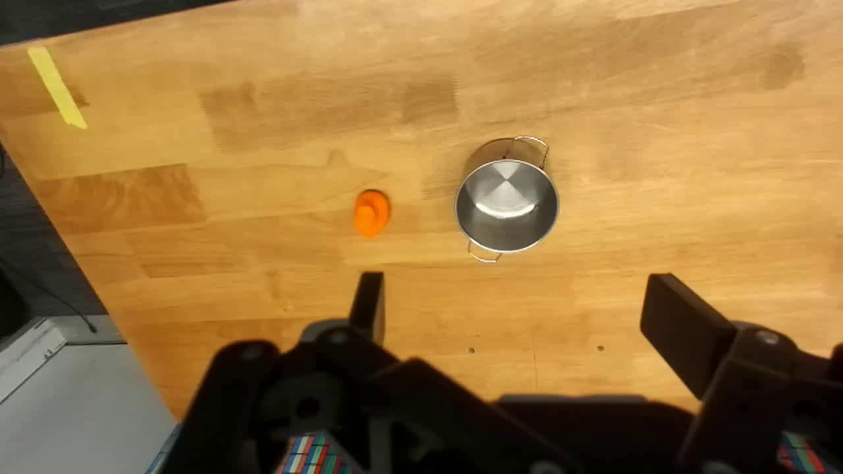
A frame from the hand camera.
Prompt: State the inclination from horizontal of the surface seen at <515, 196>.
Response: About 4°

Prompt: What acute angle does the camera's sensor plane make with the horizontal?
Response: About 32°

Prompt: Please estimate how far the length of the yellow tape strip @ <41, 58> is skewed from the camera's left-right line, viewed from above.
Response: About 81°

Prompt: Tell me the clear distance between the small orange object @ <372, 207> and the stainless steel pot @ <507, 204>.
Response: About 8.0 centimetres

